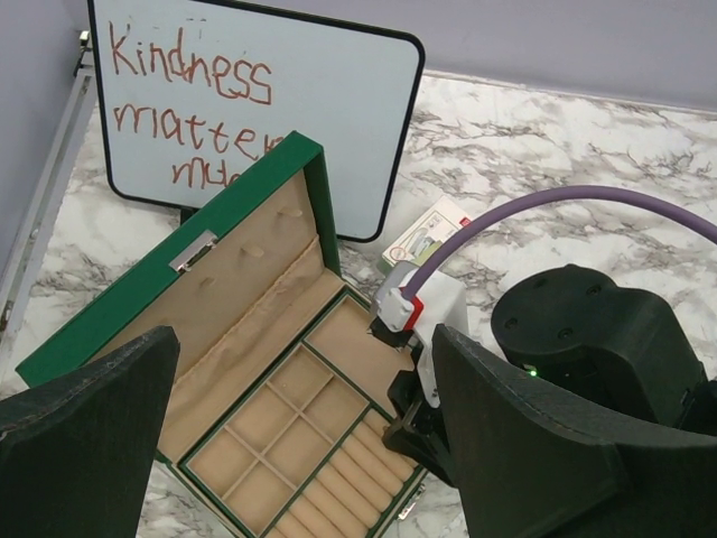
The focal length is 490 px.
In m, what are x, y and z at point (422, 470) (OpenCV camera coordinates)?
(0.054, 0.172, 0.416)

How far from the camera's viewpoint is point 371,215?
512mm

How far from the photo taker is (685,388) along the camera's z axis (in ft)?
0.704

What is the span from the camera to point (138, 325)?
295 millimetres

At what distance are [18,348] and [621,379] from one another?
50.9 centimetres

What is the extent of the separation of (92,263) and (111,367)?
458 millimetres

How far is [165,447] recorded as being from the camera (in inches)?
15.27

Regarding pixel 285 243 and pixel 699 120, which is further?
pixel 699 120

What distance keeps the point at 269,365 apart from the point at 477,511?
1.103 feet

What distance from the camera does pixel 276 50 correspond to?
426mm

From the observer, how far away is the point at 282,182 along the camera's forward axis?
31.9 centimetres

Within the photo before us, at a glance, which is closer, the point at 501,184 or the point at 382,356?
the point at 382,356

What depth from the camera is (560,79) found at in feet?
2.278

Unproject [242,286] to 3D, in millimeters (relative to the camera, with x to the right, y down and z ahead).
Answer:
(-91, 14, 375)

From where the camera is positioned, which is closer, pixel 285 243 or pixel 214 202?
pixel 214 202

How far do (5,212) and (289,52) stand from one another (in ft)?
1.172

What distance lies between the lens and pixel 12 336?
0.461 m
